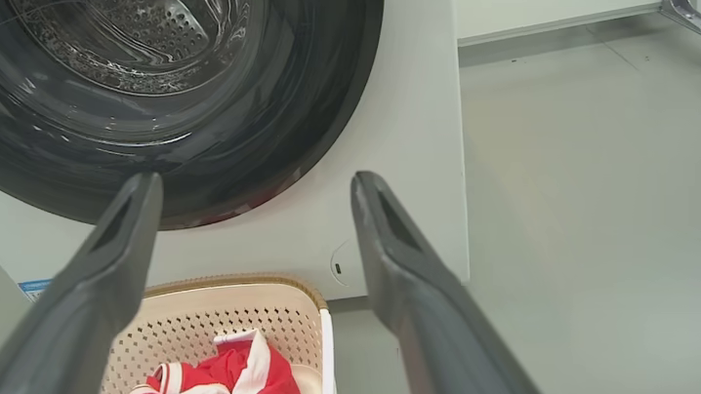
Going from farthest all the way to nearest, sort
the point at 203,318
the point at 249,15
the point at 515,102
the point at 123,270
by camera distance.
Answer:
the point at 515,102
the point at 203,318
the point at 249,15
the point at 123,270

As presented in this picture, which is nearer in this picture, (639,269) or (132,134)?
(132,134)

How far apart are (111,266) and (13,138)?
49.8 cm

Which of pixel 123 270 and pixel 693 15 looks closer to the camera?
pixel 123 270

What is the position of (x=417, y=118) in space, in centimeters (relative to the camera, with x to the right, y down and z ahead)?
(6.4, -7.9, 49.5)

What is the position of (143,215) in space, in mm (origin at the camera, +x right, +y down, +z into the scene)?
(-44, 4, 98)

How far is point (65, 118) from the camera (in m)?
0.475

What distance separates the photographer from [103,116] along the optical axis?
0.481 metres

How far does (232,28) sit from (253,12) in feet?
0.104

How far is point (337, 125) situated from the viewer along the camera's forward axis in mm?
455

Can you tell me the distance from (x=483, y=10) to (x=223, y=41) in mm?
760

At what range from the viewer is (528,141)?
2.990 feet

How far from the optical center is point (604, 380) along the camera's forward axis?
1.834 ft

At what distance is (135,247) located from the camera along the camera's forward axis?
9.0 centimetres

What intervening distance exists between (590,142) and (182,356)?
737 mm

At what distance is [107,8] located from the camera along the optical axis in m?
0.441

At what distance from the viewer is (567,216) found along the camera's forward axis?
756 mm

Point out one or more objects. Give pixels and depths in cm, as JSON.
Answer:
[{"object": "basket", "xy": [195, 318], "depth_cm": 57.0}]
